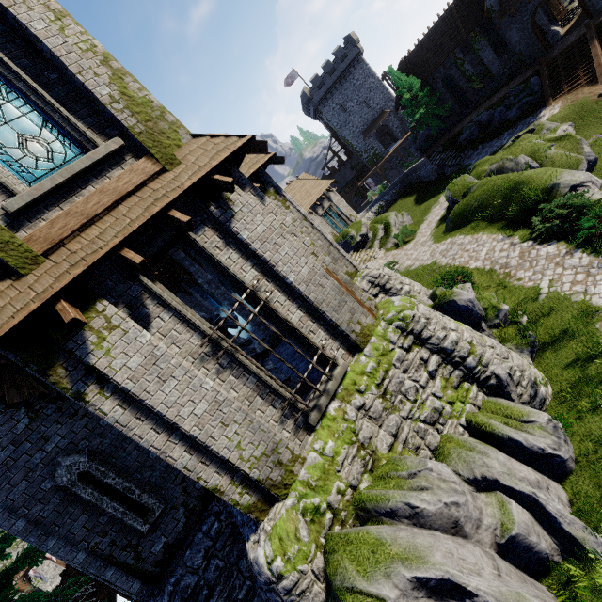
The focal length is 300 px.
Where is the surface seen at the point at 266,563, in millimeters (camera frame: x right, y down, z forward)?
(-630, 4828, 5527)

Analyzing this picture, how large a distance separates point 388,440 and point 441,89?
129 feet

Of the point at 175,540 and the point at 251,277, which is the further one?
the point at 175,540

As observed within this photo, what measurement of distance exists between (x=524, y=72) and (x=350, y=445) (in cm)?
3679

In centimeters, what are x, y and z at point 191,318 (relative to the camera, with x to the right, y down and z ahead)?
(-224, 36, 616)

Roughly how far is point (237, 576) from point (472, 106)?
1720 inches

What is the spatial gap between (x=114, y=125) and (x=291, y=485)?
846 cm

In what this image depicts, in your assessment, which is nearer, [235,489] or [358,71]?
[235,489]

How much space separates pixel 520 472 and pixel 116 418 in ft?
27.7

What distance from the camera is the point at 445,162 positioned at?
31.0 meters

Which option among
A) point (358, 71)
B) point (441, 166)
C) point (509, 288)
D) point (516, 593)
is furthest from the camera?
point (358, 71)

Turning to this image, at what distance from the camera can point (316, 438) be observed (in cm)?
680

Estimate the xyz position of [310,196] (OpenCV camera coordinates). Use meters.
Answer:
(1.04, -11.04, 31.67)

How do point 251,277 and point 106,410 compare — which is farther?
point 251,277

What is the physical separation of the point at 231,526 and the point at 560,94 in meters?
34.1

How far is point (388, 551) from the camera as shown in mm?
5113

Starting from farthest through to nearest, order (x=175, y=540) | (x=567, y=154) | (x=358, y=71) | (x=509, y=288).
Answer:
(x=358, y=71) → (x=567, y=154) → (x=509, y=288) → (x=175, y=540)

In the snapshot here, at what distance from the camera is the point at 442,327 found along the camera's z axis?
8.34 metres

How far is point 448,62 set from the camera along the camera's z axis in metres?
32.1

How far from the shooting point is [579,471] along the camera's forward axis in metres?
7.04

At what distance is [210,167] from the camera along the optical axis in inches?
261

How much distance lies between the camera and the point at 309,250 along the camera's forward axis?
8023mm

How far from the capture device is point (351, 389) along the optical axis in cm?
740
